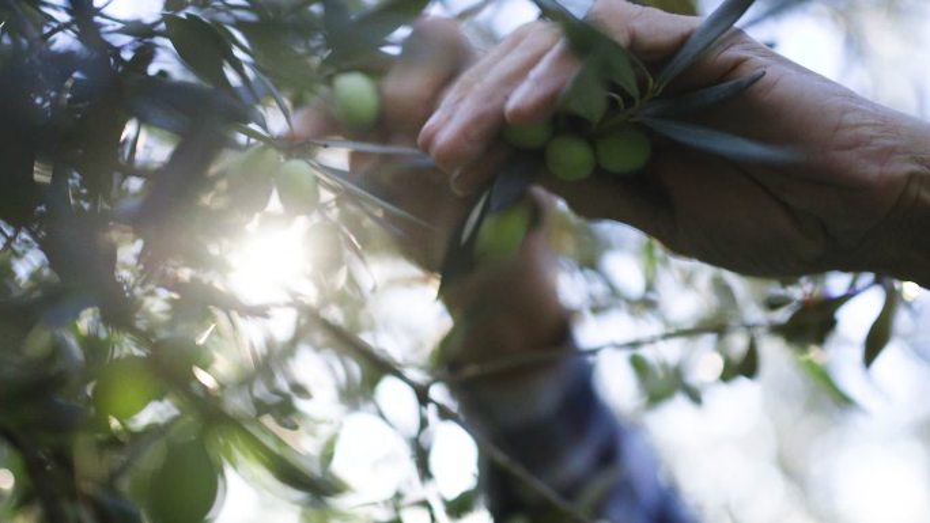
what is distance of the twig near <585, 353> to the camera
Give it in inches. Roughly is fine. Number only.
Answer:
33
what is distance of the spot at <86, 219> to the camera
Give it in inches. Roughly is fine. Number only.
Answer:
21
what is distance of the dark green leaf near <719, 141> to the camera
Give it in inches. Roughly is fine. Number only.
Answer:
23
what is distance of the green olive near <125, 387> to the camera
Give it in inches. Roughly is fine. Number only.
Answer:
23
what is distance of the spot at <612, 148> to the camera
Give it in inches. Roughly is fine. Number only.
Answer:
24
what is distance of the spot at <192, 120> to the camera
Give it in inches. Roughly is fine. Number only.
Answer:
22
